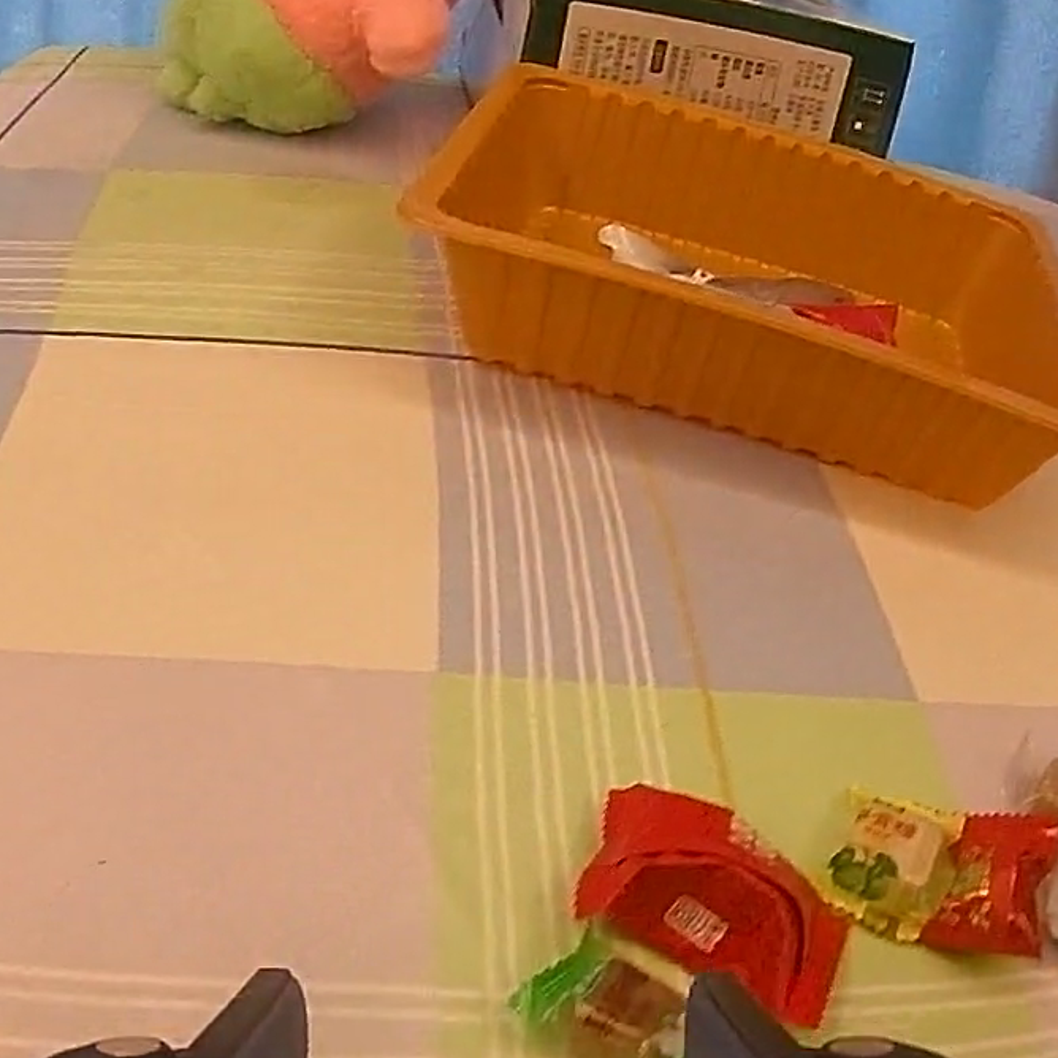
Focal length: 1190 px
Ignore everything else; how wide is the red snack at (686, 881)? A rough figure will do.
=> I'd say 0.03 m.
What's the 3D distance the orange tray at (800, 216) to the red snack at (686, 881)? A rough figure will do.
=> It's about 0.40 m.
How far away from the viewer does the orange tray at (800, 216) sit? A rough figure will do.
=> 0.53 m.
